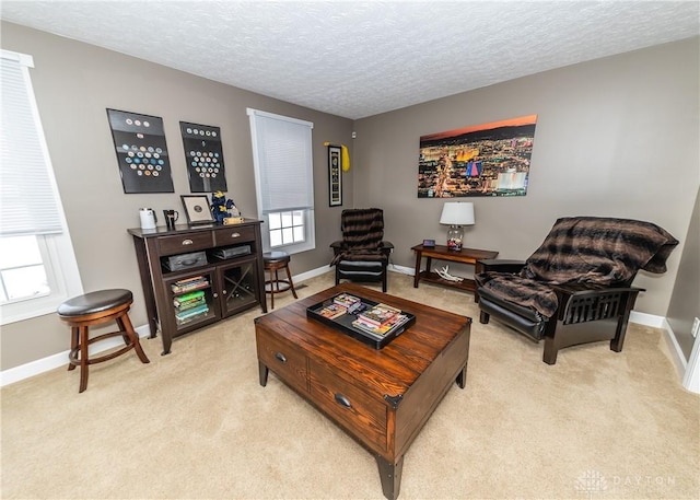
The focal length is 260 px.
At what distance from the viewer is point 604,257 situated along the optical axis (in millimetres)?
2051

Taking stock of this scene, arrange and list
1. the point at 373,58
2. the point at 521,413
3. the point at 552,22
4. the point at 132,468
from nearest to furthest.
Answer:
the point at 132,468 → the point at 521,413 → the point at 552,22 → the point at 373,58

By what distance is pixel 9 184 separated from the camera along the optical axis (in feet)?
5.57

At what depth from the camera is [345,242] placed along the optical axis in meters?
3.62

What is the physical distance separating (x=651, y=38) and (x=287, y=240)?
389cm

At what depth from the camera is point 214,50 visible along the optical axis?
2.04 m

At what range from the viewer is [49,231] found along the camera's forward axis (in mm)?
1858

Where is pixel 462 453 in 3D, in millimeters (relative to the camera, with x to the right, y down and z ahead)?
(557, 1010, 1284)

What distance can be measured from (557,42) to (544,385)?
257 centimetres

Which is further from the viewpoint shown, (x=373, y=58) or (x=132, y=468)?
(x=373, y=58)

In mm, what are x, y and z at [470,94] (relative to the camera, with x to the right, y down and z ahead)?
(1409, -1811, 3016)

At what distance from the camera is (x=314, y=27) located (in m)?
1.79

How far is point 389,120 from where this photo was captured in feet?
12.3

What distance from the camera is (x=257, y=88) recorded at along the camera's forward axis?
2.77 metres

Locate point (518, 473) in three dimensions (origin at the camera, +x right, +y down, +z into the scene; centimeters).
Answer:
(78, 103, 119)

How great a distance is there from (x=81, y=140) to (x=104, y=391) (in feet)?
5.92

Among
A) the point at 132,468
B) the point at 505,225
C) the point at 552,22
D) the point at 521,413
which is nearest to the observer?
the point at 132,468

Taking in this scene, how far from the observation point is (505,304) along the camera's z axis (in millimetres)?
2109

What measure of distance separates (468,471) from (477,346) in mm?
1100

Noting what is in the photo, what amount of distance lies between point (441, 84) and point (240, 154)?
232 centimetres

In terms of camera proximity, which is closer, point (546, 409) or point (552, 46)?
point (546, 409)

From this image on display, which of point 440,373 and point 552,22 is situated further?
point 552,22

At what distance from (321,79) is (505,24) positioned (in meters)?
1.59
